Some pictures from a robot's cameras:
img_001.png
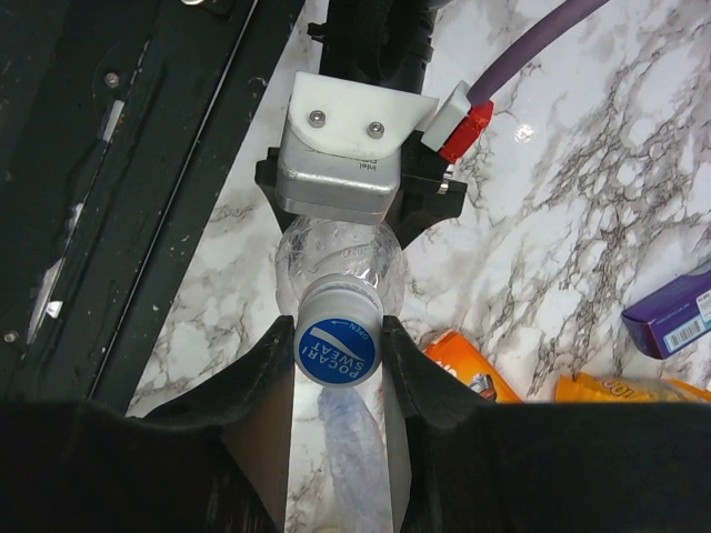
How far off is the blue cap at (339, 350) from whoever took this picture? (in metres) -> 0.14 meters
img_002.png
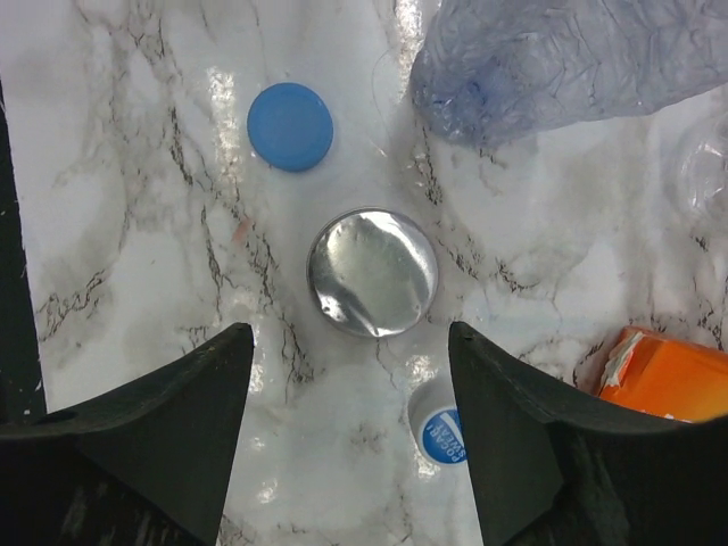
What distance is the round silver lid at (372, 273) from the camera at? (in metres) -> 0.19 meters
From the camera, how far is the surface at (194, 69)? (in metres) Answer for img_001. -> 0.37 meters
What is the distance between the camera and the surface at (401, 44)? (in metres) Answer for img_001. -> 0.21 meters
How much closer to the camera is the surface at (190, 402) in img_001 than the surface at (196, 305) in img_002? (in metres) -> 0.11 meters
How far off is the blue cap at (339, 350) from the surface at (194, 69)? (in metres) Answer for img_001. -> 0.33 meters
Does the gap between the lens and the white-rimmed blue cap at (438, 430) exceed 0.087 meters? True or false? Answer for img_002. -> True
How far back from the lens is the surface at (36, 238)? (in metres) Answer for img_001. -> 0.37 meters
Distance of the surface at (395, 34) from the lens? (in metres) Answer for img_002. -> 0.17 meters
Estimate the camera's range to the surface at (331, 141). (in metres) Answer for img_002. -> 0.18 meters
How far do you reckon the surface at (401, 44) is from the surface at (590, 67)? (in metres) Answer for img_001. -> 0.31 meters
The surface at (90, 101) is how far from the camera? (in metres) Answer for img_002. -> 0.18 meters
